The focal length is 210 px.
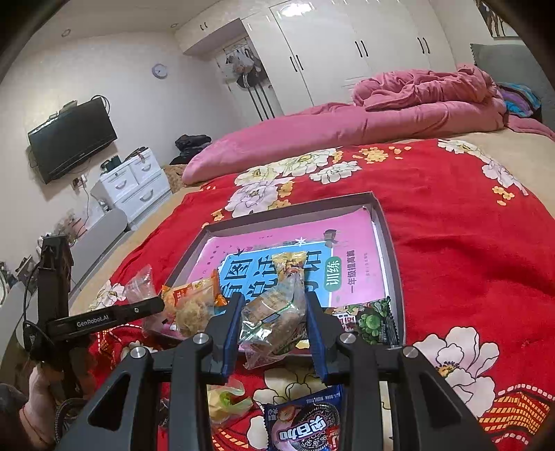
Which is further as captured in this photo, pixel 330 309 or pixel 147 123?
pixel 147 123

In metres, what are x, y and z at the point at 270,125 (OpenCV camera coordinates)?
(-0.020, -0.442, 0.716)

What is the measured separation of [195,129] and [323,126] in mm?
2380

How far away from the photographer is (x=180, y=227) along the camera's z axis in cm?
50.8

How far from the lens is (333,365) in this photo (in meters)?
0.067

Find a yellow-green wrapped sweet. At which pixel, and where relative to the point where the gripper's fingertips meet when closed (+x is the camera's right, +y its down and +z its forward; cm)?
[225, 399], offset (-4.4, 9.8, 1.4)

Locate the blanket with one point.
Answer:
(468, 243)

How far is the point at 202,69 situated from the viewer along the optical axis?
2.357 metres

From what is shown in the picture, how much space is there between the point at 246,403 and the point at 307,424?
0.062 metres

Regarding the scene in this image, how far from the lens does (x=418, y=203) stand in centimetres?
25.0

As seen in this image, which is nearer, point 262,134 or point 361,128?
point 361,128

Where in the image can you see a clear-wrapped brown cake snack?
(274, 312)

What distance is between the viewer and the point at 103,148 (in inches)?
50.41

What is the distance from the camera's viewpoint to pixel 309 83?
1993 millimetres

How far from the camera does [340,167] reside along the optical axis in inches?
16.60

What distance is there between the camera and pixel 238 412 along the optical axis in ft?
0.458

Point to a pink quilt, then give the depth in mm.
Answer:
[416, 104], 479 mm

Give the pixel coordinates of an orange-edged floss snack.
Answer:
(194,302)

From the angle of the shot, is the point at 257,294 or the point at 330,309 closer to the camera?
the point at 330,309

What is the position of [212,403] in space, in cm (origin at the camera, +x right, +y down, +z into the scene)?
(-5.3, 13.7, 13.7)

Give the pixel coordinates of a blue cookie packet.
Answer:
(309, 423)

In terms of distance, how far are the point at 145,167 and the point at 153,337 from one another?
1.655 m

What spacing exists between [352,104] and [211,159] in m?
0.713
